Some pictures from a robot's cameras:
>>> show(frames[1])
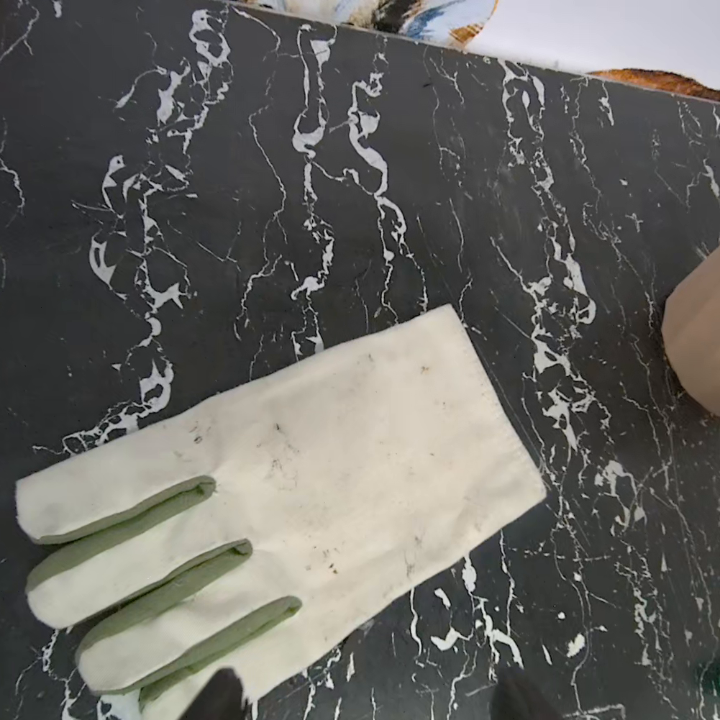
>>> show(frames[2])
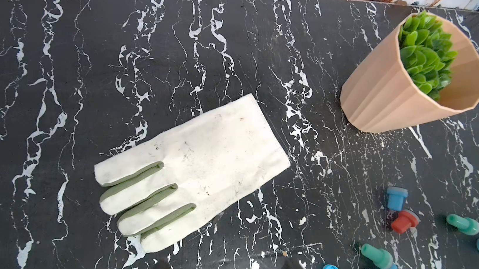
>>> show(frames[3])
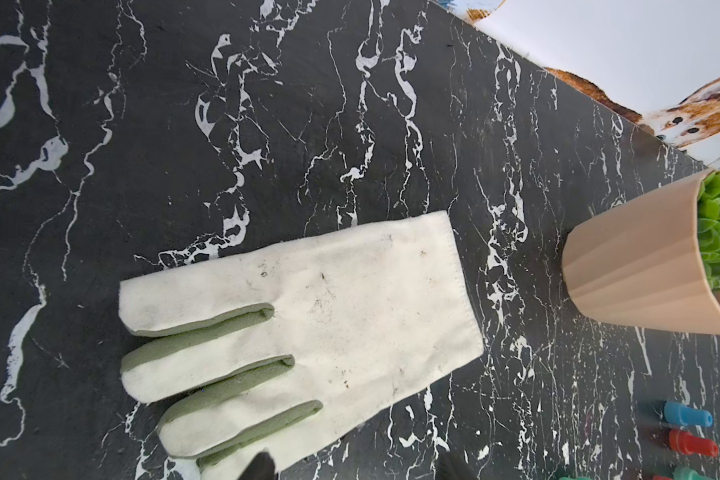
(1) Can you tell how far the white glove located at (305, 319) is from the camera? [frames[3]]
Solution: 0.234 metres
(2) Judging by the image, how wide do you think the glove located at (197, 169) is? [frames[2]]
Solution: 0.134 metres
